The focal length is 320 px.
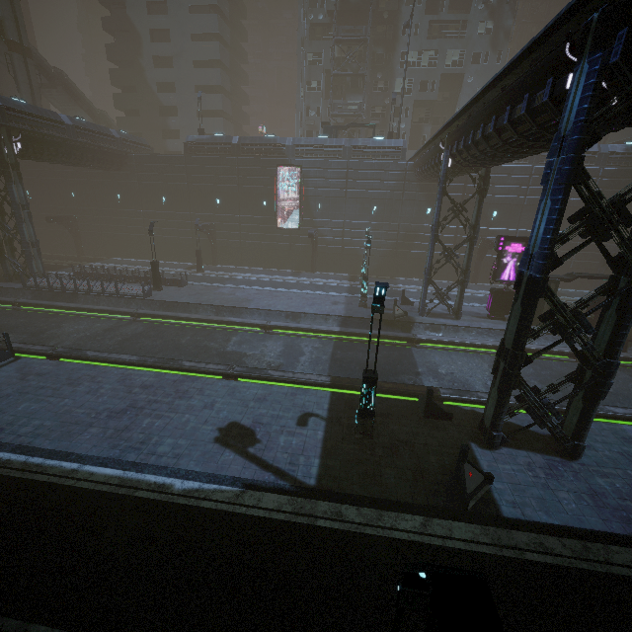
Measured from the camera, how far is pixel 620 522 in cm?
842

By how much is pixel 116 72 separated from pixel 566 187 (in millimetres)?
60942

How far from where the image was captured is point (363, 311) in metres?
24.1

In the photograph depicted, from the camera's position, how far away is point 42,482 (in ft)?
29.1

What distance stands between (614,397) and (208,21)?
58.9 metres

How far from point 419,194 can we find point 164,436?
1262 inches

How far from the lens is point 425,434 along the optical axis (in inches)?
447

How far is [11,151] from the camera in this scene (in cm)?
2444

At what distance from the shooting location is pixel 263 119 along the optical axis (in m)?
72.0

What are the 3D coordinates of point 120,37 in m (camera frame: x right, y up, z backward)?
(-27.62, 39.51, -44.75)

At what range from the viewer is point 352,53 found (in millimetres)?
39375

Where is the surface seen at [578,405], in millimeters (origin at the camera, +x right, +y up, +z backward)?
(8550, -2914, -10305)

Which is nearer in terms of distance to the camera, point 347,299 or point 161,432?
point 161,432

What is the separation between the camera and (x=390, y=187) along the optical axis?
33.1 meters

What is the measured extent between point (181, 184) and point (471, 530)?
39.6 meters

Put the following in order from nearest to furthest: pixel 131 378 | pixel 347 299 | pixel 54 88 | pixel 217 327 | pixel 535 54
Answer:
pixel 535 54, pixel 131 378, pixel 217 327, pixel 347 299, pixel 54 88

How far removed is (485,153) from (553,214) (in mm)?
8884

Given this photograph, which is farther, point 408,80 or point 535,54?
point 408,80

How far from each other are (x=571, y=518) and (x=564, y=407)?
700cm

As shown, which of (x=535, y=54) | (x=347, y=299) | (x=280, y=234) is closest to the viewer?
(x=535, y=54)

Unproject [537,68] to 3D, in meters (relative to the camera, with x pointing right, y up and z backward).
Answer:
(6.47, 7.22, -9.22)

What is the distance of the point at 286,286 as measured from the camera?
1185 inches

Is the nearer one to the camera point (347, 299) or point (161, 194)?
point (347, 299)
